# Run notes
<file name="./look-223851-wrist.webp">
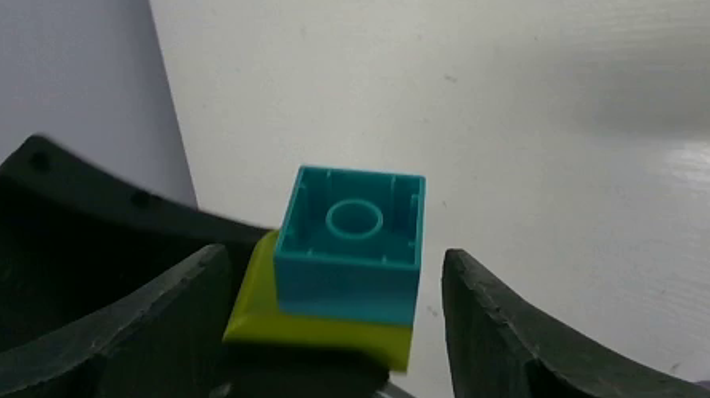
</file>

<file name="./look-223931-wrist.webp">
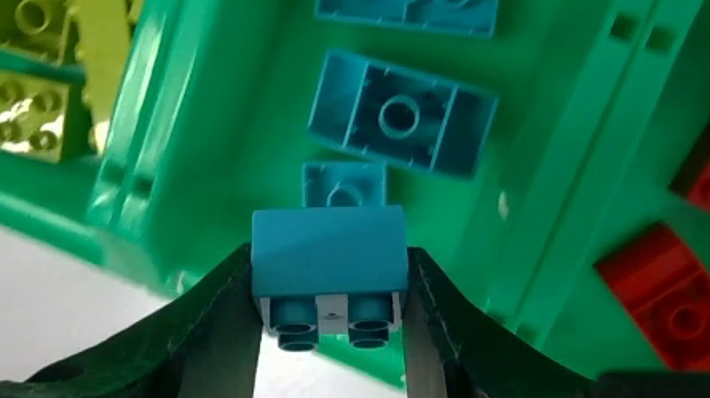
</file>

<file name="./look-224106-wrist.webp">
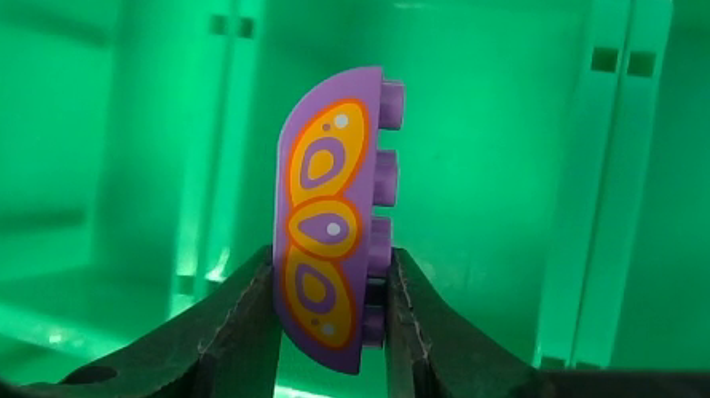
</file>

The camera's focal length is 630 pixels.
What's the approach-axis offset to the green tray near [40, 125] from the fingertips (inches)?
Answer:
4.4 inches
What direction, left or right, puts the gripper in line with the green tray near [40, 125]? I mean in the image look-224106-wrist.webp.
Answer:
Left
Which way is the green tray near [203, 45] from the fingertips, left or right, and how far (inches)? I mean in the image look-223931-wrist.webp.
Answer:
Left 1.5 inches
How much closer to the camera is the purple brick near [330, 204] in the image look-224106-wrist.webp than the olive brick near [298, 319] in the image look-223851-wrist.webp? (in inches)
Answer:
0.9 inches
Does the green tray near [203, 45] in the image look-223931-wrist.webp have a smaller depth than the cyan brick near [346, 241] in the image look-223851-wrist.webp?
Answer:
No
